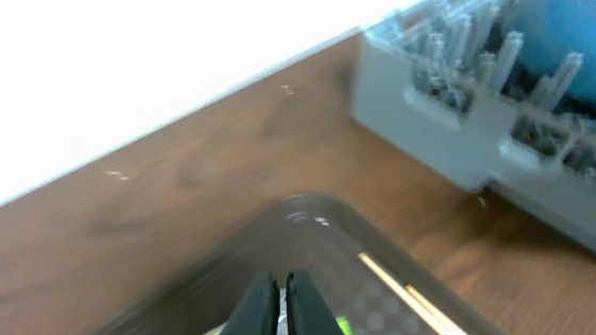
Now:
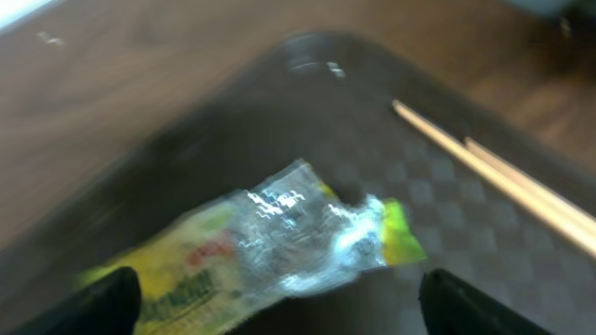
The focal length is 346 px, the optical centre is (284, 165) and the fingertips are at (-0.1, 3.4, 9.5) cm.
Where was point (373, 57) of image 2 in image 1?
[349, 217]
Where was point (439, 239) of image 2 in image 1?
out of view
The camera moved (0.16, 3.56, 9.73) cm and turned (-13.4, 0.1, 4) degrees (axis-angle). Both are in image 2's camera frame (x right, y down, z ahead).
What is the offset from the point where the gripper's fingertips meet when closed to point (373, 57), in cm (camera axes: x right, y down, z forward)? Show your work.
Same point in image 1: (349, 217)
Lens distortion: small
Without the rotation = (349, 217) rotated by (13.4, -0.1, -4) degrees = (349, 131)
Shift in y = 131 − 57 = 74 px
Pixels from centre = 131 − 165 = -34 px
Depth = (focal length × move down − pixels from centre × move ahead) ÷ shift = (346 × 3.56 − (-34) × 9.73) ÷ 74 = (1231.76 − (-330.82)) ÷ 74 = 1562.58 ÷ 74 = 21.1 cm
Right of the camera = (x − centre x) × depth ÷ focal length = (373 − 284) × 21.1 ÷ 346 = 5.4 cm
Down from the camera = (y − centre y) × depth ÷ focal length = (57 − 165) × 21.1 ÷ 346 = -6.6 cm
Offset = (right, down, depth) − fingertips = (5.4, -6.6, 21.1) − (-0.1, 3.4, 9.5) = (5.5, -10.0, 11.6) cm
Between the fingers? no
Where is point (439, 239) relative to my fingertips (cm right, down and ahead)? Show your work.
Same point in image 1: out of view, so can't triangulate
Depth by eye ≈ 16.8 cm
Right of the camera = (x − centre x) × depth ÷ focal length = (439 − 284) × 16.8 ÷ 346 = 7.5 cm
Down from the camera = (y − centre y) × depth ÷ focal length = (239 − 165) × 16.8 ÷ 346 = 3.6 cm
Offset = (right, down, depth) − fingertips = (7.5, 3.6, 16.8) − (-0.1, 3.4, 9.5) = (7.6, 0.2, 7.3) cm
Between the fingers? no
